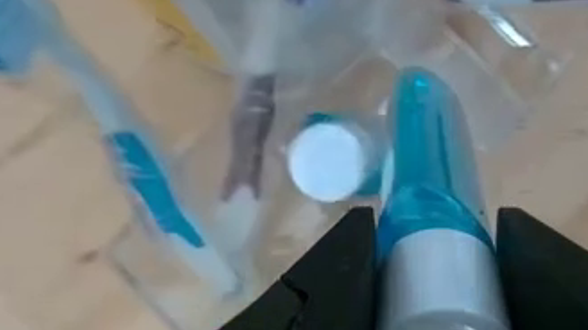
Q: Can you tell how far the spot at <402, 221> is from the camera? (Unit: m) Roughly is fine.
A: It's roughly 0.10 m from the lens.
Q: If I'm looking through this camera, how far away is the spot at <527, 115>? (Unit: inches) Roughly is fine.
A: I'd say 10 in.
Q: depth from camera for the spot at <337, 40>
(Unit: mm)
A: I'd estimate 222 mm.
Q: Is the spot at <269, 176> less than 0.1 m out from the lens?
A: nope
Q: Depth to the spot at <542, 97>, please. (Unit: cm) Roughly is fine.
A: Somewhere near 25 cm.
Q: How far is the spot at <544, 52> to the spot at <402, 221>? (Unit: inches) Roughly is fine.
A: roughly 8 in
